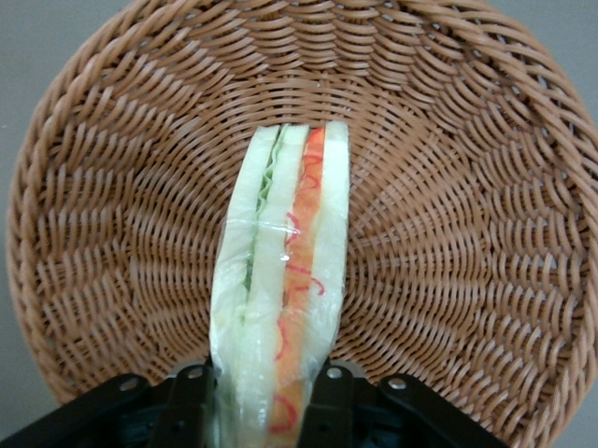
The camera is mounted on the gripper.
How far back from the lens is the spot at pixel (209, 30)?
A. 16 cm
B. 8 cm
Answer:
A.
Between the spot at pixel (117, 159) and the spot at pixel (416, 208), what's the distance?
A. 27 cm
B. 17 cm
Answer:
B.
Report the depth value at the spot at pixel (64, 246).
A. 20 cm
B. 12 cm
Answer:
A.
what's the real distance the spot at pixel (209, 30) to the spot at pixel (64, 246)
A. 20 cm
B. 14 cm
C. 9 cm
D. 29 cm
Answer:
B.
